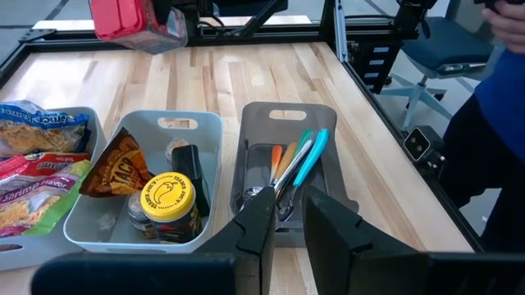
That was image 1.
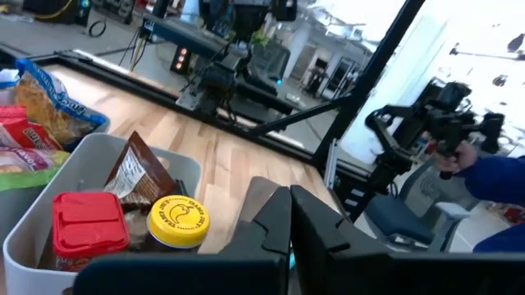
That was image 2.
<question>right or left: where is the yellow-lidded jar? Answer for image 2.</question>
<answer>Left</answer>
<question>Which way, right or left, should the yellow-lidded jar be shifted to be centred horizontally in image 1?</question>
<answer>Right</answer>
